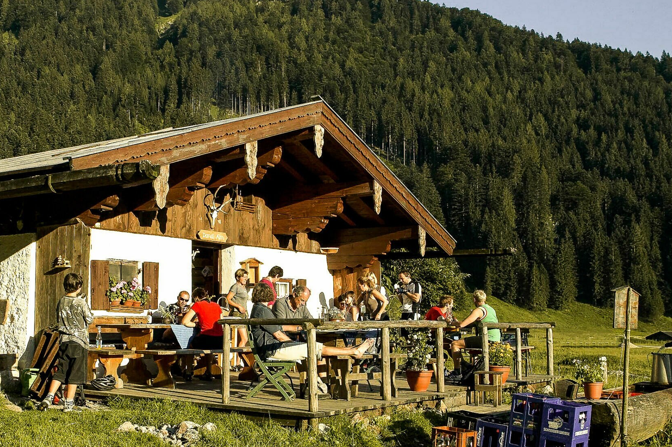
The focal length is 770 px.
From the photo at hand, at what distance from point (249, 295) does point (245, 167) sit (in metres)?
2.68

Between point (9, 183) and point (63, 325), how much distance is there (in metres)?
1.91

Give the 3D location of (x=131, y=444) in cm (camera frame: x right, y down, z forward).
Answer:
(-174, 188, 631)

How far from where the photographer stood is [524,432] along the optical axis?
7.31 meters

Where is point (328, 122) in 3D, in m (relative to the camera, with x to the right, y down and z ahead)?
(-0.15, -1.58, 12.22)

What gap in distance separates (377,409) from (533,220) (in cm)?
7471

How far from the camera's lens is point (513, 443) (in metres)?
7.49

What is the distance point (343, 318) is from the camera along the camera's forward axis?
513 inches

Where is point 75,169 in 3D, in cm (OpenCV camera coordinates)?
(-288, -60, 826)

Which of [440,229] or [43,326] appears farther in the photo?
[440,229]

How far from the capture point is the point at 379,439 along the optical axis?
7866 mm

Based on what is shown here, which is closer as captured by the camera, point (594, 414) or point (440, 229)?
point (594, 414)

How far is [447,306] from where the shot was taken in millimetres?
11683

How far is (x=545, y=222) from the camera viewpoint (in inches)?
3145

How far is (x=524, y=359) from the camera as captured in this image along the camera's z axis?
14.9 meters

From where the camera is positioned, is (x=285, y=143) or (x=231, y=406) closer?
(x=231, y=406)

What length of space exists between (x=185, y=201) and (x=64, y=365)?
12.8ft

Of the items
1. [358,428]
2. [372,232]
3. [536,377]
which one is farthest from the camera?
[372,232]

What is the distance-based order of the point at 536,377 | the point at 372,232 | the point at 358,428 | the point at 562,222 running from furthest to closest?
the point at 562,222 → the point at 372,232 → the point at 536,377 → the point at 358,428

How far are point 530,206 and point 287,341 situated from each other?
77686 millimetres

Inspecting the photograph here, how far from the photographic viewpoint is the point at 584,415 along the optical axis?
7367 mm

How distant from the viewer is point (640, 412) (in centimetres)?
816

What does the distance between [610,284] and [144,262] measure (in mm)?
67319
